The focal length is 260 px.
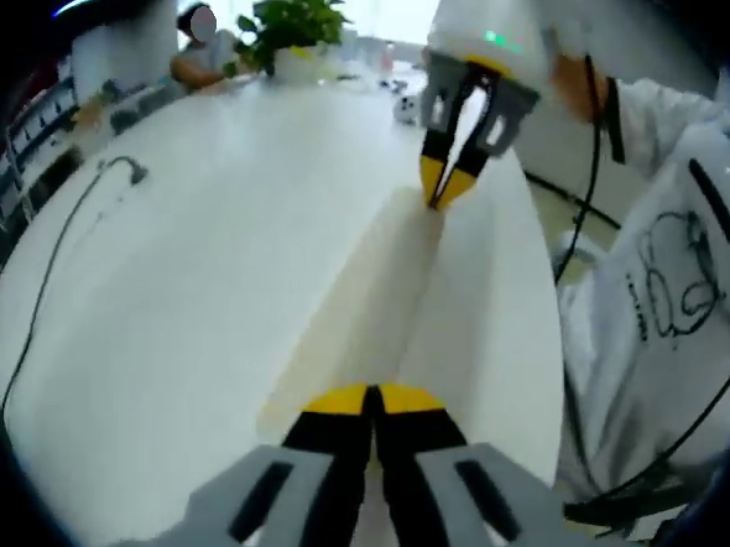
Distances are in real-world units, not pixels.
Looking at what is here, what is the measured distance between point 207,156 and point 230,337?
0.31 m

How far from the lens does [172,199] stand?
0.25 m

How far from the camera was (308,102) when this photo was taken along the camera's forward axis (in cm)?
49.0

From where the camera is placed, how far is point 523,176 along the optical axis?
14.01 inches

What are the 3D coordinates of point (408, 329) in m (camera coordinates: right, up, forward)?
(0.030, -0.039, 0.174)

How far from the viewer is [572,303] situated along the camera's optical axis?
21.9 cm

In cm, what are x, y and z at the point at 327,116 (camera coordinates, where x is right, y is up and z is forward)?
(-7.4, 29.5, 42.2)

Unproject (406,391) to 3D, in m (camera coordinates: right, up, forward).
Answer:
(0.016, -0.047, 0.094)

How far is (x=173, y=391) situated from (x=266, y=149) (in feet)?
1.08

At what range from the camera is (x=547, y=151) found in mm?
1679

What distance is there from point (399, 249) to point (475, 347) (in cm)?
9.9

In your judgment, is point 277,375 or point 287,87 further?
point 287,87

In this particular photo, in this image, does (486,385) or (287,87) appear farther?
(287,87)

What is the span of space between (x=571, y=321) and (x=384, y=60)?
1.20 meters

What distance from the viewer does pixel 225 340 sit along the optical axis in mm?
158

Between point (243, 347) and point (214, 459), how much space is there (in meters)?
0.08

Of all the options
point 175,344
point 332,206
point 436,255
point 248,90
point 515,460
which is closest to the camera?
point 515,460

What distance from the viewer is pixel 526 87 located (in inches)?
4.38

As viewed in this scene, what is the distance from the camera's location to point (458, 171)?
17.9 cm

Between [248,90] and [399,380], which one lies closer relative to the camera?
[399,380]

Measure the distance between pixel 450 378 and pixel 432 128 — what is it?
17.8 cm

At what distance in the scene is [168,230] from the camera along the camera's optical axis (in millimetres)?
217

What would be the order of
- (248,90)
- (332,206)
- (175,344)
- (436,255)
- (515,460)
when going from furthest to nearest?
(248,90) → (332,206) → (436,255) → (175,344) → (515,460)
